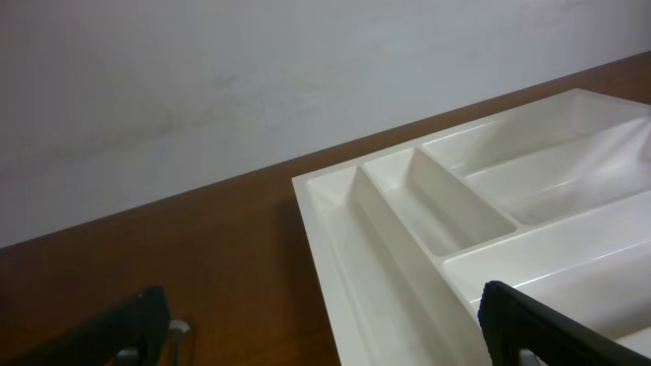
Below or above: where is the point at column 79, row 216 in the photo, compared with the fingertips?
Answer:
In the photo, the point at column 79, row 216 is above the fingertips.
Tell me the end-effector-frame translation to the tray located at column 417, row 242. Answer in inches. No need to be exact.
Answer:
The hand-frame displacement from the fingertips to the tray located at column 417, row 242 is 3 inches to the right, 4 inches down and 6 inches forward.
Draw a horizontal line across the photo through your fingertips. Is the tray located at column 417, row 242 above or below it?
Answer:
The tray located at column 417, row 242 appears above the fingertips in the photo.
